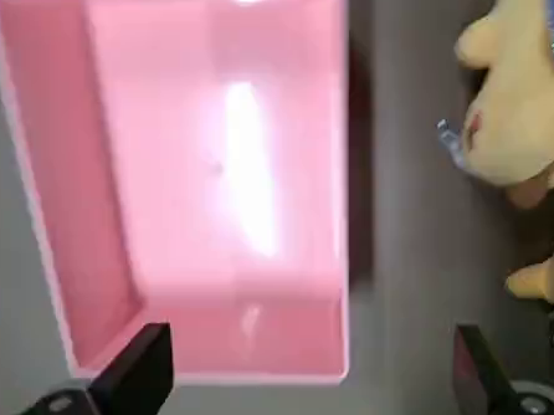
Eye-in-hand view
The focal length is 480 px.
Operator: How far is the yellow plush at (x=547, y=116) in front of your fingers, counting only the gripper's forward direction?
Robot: 0.168 m
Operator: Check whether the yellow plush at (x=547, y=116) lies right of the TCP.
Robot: yes
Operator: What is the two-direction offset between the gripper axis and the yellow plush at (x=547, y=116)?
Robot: 0.139 m to the right; 0.069 m up
